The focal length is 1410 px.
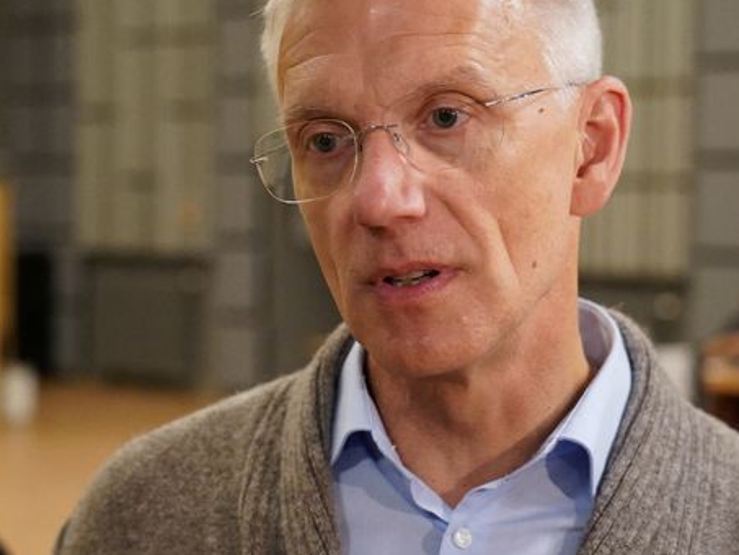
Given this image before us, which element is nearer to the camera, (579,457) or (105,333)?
(579,457)

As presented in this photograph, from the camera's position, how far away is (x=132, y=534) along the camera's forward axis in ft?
4.33

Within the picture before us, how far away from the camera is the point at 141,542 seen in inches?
51.7

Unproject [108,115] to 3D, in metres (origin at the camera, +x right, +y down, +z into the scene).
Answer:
(-1.99, -1.24, 10.69)

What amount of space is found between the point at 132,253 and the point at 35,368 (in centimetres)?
121

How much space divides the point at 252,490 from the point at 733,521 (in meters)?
0.42

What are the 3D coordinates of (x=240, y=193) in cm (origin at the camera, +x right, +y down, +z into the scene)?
(-91, -60, 998)

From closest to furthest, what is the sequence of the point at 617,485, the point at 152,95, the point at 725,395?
the point at 617,485 < the point at 725,395 < the point at 152,95

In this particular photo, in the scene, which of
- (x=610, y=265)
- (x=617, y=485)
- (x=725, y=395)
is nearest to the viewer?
(x=617, y=485)

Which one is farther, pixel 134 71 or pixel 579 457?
pixel 134 71

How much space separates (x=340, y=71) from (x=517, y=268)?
0.23 m

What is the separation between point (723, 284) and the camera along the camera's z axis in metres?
7.96

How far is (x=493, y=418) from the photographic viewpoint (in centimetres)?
127

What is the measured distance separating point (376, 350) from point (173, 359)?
9.30 meters

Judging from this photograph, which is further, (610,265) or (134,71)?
(134,71)

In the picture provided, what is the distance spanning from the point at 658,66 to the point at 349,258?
7.23 m

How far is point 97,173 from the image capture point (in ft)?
35.3

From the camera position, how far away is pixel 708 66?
7962 mm

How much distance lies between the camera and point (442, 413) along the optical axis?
127cm

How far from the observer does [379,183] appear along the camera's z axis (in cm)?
118

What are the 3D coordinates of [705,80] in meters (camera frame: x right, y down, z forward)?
(1.86, -1.09, 7.98)

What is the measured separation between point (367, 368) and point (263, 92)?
27.9 ft

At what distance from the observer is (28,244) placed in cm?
1124
